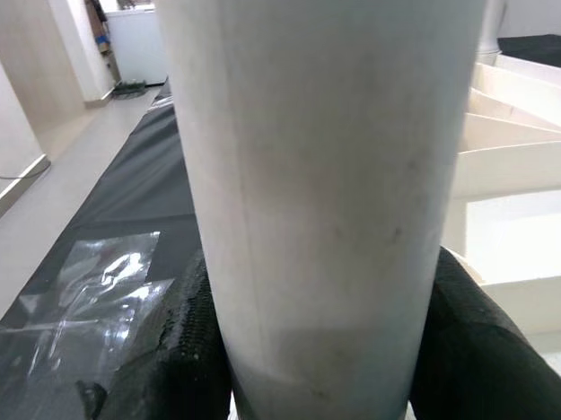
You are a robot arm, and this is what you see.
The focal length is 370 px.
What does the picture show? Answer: A large white tapered cylinder fills the middle of an indoor view, with dark gripper parts on either side of it.
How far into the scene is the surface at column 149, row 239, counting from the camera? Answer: roughly 26.1 cm
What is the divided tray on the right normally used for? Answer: It is normally used to hold items and keep them sorted.
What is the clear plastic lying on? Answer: The black covering
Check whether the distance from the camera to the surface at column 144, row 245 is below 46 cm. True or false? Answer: true
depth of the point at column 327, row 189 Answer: roughly 5.2 cm
